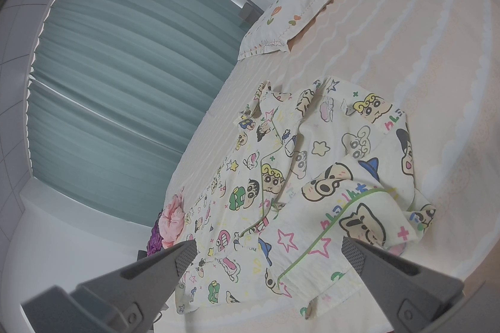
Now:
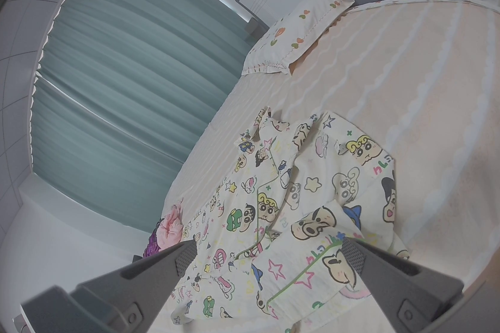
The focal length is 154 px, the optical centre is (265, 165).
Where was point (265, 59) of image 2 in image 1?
[262, 39]
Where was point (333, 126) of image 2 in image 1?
[338, 89]
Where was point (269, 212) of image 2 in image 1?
[274, 183]
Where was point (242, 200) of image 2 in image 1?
[245, 177]
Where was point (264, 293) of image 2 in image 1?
[273, 269]
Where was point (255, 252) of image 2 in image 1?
[261, 227]
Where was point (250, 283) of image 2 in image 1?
[257, 261]
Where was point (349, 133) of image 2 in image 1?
[355, 94]
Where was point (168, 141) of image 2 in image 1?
[166, 133]
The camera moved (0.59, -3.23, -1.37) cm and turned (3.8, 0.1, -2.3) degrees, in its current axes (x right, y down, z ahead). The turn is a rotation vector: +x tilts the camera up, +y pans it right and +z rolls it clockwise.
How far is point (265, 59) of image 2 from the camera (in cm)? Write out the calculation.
Same point in image 1: (262, 39)
Lens distortion: too large to triangulate
Estimated depth ≈ 54.2 cm
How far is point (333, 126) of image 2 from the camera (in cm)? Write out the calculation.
Same point in image 1: (338, 89)
Lens distortion: too large to triangulate
Estimated depth ≈ 21.0 cm
